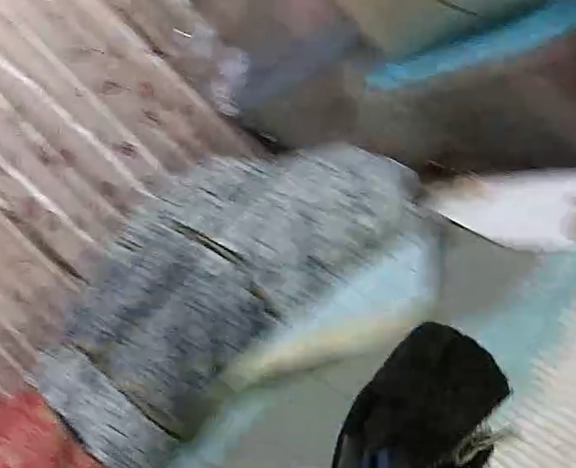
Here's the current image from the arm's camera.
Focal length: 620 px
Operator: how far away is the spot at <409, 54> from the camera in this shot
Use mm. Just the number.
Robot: 691
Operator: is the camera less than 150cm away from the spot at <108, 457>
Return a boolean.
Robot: true
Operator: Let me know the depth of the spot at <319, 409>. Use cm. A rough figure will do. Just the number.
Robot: 57
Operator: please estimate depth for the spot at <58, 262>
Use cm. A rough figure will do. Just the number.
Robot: 129
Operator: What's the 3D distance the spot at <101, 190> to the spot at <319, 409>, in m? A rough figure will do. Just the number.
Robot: 0.91
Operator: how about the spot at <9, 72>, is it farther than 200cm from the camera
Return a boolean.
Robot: false
